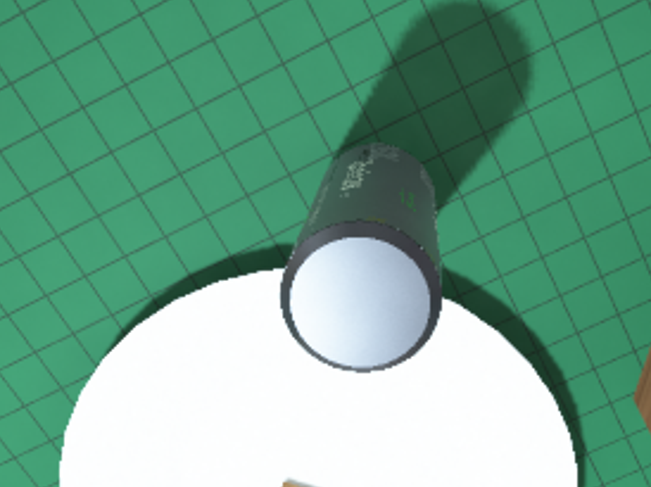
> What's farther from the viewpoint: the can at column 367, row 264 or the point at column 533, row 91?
The point at column 533, row 91 lies farther out.
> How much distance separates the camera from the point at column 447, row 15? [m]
0.388 m or so.
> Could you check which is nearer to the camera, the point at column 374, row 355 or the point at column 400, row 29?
The point at column 374, row 355 is nearer the lens.
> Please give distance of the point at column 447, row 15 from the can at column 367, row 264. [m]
approx 0.153 m
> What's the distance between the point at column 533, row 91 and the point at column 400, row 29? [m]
The distance is about 0.064 m.
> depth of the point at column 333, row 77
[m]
0.401 m, roughly.
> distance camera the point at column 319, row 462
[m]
Maybe 0.456 m.
